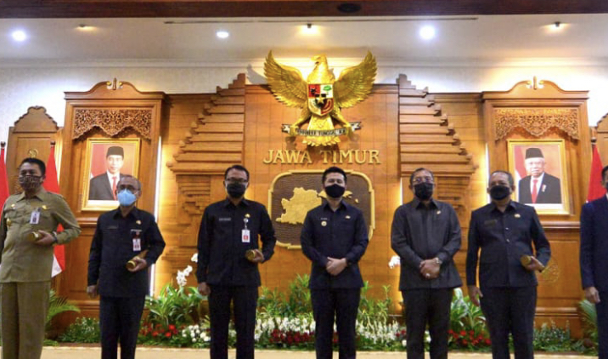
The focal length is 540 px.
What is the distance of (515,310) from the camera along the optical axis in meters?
3.27

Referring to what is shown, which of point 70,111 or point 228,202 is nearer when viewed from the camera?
point 228,202

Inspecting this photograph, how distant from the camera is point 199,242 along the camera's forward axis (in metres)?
3.37

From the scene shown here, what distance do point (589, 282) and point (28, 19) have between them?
6891mm

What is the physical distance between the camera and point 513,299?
130 inches

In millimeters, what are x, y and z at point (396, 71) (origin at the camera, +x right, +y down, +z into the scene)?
(1410, -1622, 8496)

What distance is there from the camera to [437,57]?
27.6 ft

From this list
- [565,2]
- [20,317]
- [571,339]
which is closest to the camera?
[20,317]

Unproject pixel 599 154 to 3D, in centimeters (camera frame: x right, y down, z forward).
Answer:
(420, -33, 795)

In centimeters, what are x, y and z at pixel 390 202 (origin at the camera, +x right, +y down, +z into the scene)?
(122, 35, 776)

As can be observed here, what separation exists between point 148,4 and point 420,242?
13.3 ft

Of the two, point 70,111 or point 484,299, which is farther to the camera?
point 70,111

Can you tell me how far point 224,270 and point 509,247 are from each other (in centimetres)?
175

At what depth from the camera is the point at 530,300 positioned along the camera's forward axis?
10.8 feet

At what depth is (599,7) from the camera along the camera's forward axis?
5.95m

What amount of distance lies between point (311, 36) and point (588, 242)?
527 centimetres

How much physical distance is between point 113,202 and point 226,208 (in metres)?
5.01

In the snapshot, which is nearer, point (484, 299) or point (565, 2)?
point (484, 299)

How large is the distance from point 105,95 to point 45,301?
5475mm

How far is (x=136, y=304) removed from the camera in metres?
3.29

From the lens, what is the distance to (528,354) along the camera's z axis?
3.21 m

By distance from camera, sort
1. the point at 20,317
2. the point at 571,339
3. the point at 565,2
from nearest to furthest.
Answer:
the point at 20,317 < the point at 565,2 < the point at 571,339

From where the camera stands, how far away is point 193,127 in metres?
8.05
